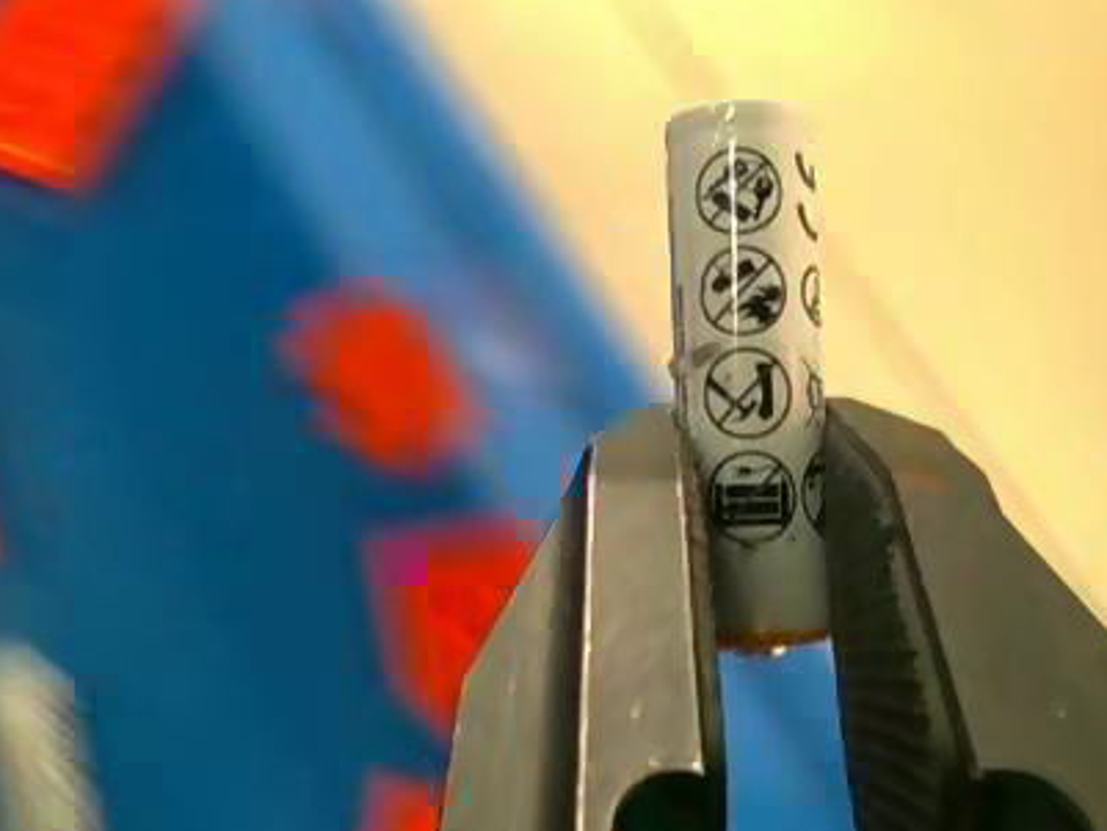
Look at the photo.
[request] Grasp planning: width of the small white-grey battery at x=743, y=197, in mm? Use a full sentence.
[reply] The true width of the small white-grey battery at x=743, y=197 is 12 millimetres.
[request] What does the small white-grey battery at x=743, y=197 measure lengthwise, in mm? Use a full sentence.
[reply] The span of the small white-grey battery at x=743, y=197 along its longest direction is 48 millimetres.
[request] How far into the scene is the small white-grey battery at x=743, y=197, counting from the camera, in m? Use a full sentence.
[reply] The camera sees the small white-grey battery at x=743, y=197 at a depth of 0.098 metres.
